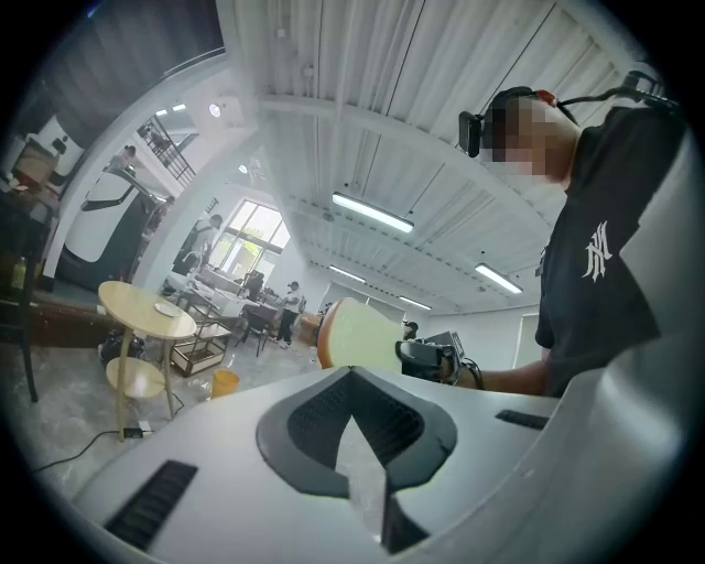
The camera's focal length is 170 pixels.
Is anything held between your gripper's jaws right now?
No, I can't see anything held between my gripper's jaws.

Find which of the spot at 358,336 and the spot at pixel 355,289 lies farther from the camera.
I think the spot at pixel 355,289.

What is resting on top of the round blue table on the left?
The round table is actually a pale yellow wood colour, not blue, and a small white dish-like object is on it.

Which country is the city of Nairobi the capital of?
Kenya

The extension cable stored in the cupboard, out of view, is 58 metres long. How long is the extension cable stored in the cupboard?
The extension cable is 58 metres long.

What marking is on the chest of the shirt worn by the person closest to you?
It has a white logo of interlocking letters.

